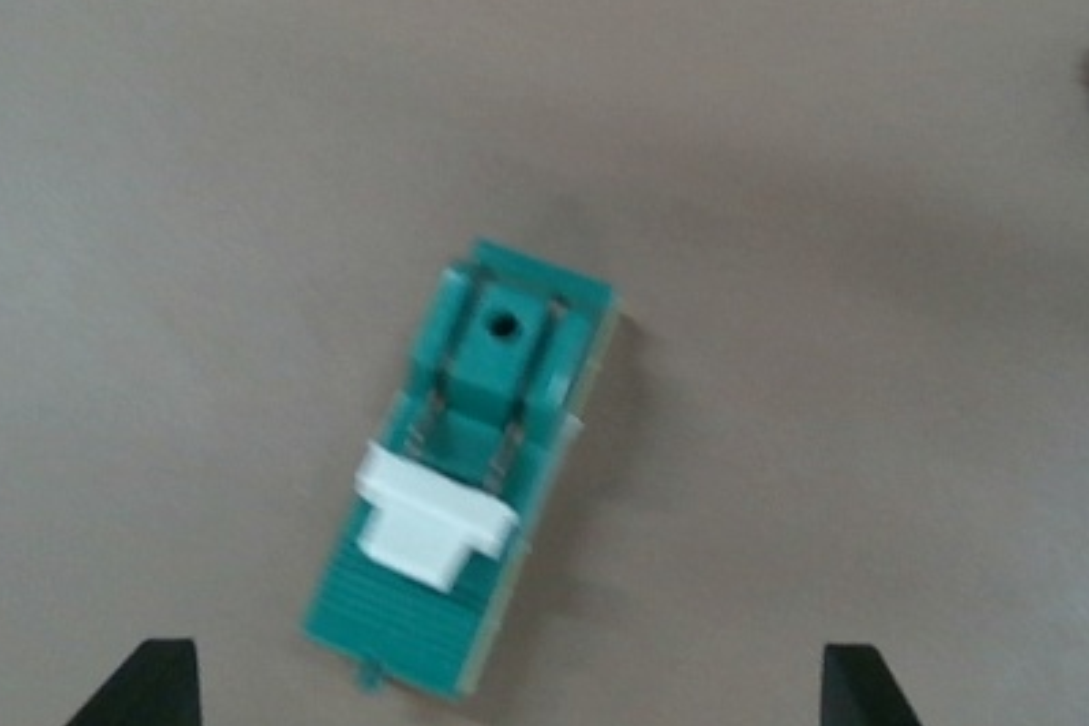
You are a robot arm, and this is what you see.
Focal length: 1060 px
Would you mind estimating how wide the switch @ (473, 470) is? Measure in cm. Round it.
Somewhere near 5 cm.
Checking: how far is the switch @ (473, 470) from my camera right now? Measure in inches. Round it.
Roughly 11 in from the viewpoint.
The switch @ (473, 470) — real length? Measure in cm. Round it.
12 cm end to end.
